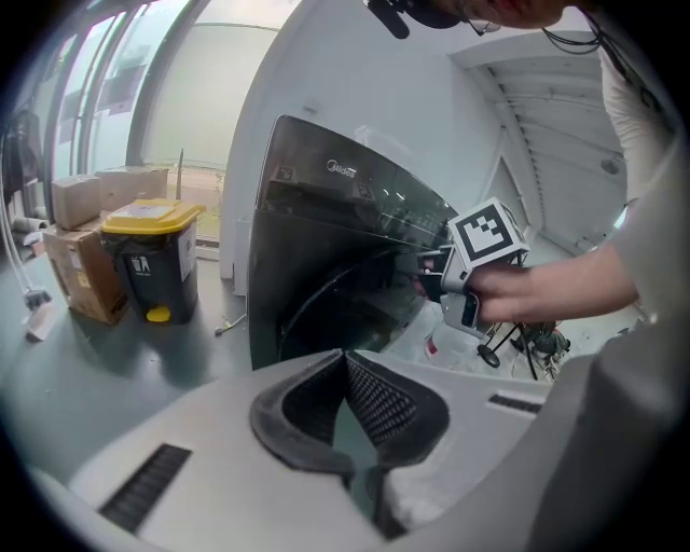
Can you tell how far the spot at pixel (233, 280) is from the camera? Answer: 106.7 cm
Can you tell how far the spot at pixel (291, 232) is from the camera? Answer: 24.3 cm
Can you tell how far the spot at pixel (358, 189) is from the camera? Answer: 25.1 cm
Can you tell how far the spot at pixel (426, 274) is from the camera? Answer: 21.2 cm
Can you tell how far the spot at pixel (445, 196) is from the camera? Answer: 140.0 cm
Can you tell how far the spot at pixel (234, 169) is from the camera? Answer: 74.1 cm
